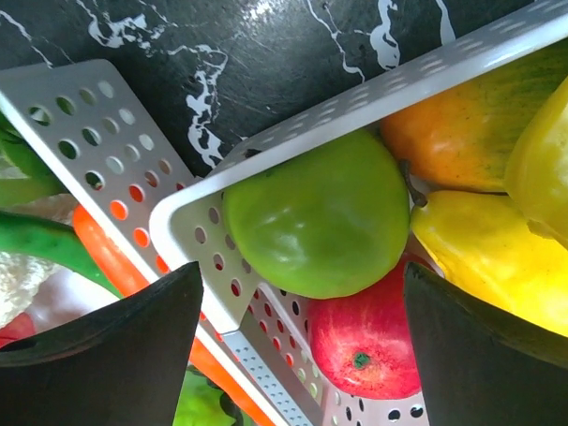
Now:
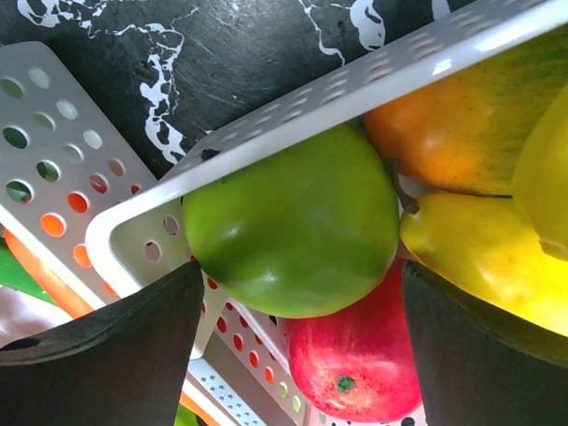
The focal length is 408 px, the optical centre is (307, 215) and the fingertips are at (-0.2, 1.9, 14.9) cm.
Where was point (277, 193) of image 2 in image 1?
[309, 184]
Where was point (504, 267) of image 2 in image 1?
[500, 252]
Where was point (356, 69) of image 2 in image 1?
[376, 85]
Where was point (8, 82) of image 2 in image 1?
[85, 92]
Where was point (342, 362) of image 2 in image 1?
[359, 339]
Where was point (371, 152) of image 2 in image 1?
[386, 154]
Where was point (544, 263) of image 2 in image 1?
[533, 247]
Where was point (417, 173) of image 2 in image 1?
[425, 173]
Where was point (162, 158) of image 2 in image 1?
[201, 161]
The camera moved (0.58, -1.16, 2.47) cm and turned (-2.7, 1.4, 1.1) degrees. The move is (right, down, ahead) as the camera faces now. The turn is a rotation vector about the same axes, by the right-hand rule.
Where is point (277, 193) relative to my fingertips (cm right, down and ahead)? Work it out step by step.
In image 1: (309, 184)
Lens distortion: small
Without the rotation = (309, 184) rotated by (2.7, -1.4, -1.1) degrees = (298, 165)
Shift in y = 165 − 193 = -28 px
Pixels from centre = 165 − 215 = -50 px
Depth = (focal length × move down − pixels from centre × move ahead) ÷ shift = (408 × (-1.16) − (-50) × 2.47) ÷ (-28) = (-473.28 − (-123.5)) ÷ (-28) = -349.78 ÷ (-28) = 12.5 cm
Right of the camera = (x − centre x) × depth ÷ focal length = (277 − 307) × 12.5 ÷ 408 = -0.9 cm
Down from the camera = (y − centre y) × depth ÷ focal length = (193 − 215) × 12.5 ÷ 408 = -0.7 cm
From the fingertips = (right, down, depth) − fingertips = (-0.9, -0.7, 12.5) − (-0.2, 1.9, 14.9) = (-0.7, -2.6, -2.4) cm
Between the fingers? no
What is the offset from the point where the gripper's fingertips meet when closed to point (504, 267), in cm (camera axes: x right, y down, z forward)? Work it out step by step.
In image 1: (500, 252)
Lens distortion: small
Without the rotation = (500, 252) rotated by (2.7, -1.4, -1.1) degrees = (488, 229)
Shift in y = 229 − 267 = -38 px
Pixels from centre = 229 − 215 = 14 px
Depth = (focal length × move down − pixels from centre × move ahead) ÷ shift = (408 × (-1.16) − 14 × 2.47) ÷ (-38) = (-473.28 − 34.58) ÷ (-38) = -507.86 ÷ (-38) = 13.4 cm
Right of the camera = (x − centre x) × depth ÷ focal length = (504 − 307) × 13.4 ÷ 408 = 6.5 cm
Down from the camera = (y − centre y) × depth ÷ focal length = (267 − 215) × 13.4 ÷ 408 = 1.7 cm
From the fingertips = (right, down, depth) − fingertips = (6.5, 1.7, 13.4) − (-0.2, 1.9, 14.9) = (6.7, -0.2, -1.5) cm
Between the fingers? no
